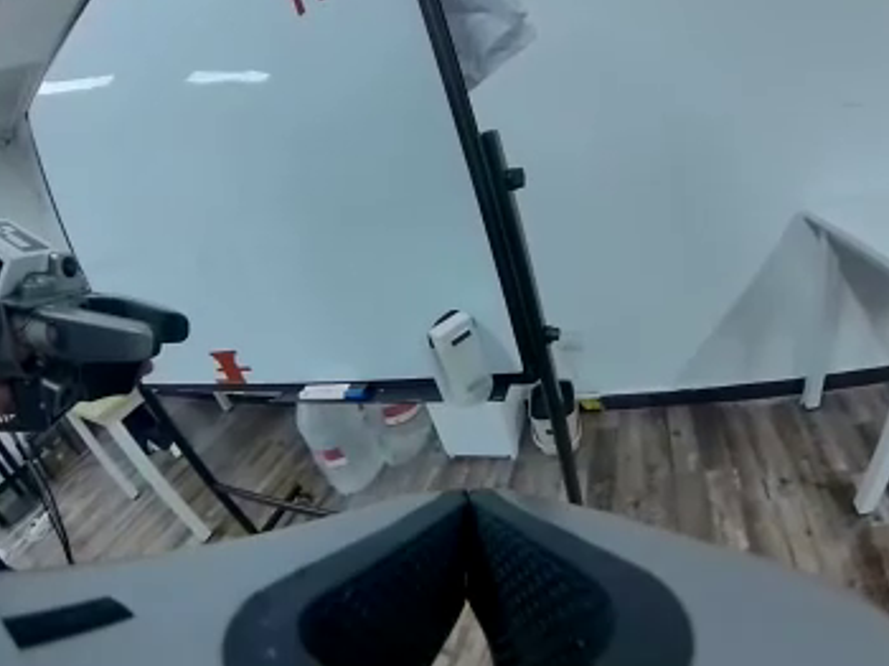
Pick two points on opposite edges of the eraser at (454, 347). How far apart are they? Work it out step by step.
True size ≈ 12.0 cm
Endpoints: (444, 317), (473, 402)
Apparent size = √((473 − 444)² + (402 − 317)²) = 90 px
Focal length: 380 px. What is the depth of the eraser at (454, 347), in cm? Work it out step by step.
Distance from the camera = focal length × true size ÷ apparent size = 380 × 12.0 ÷ 90 = 50.7 cm
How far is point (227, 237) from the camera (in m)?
0.589
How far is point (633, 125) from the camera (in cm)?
108.8
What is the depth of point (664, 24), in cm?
92.2
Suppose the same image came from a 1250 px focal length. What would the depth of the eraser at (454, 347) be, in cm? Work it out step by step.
Distance from the camera = focal length × true size ÷ apparent size = 1250 × 12.0 ÷ 90 = 166.7 cm
